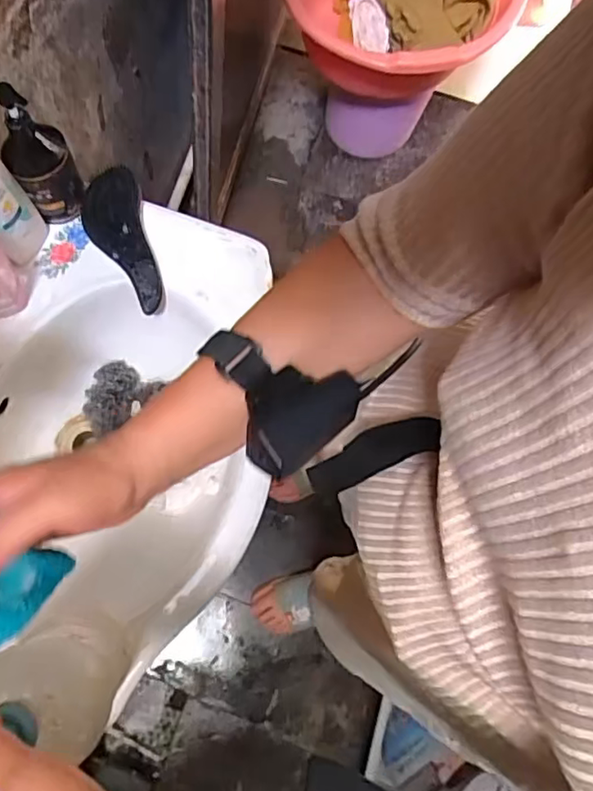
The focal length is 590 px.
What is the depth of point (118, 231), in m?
0.677
